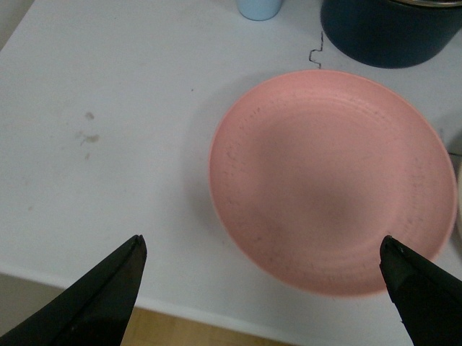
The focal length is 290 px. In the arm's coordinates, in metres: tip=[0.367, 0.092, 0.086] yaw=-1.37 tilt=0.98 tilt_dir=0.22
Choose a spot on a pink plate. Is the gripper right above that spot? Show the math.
Pink plate: pixel (332, 180)
Spot straight below the gripper: (240, 284)
Gap right in the image ≈ 0.091 m
Gap up in the image ≈ 0.099 m
Image right, in the arm's axes = (cos(yaw), sin(yaw)) = (cos(-1.37), sin(-1.37)) = (0.199, -0.980)
Image up, in the arm's axes = (-sin(yaw), cos(yaw)) = (0.980, 0.199)
Move = gap right × image right + gap up × image up = 0.091 × (0.199, -0.980) + 0.099 × (0.980, 0.199) = (0.115, -0.069) m
Target = tip + move = (0.367, 0.092) + (0.115, -0.069) = (0.482, 0.023) m
Length of the move = √(0.115² + (-0.069)²) = 0.134 m
Lined up (within 0.02 m)? 0.134 ≥ 0.02, so no
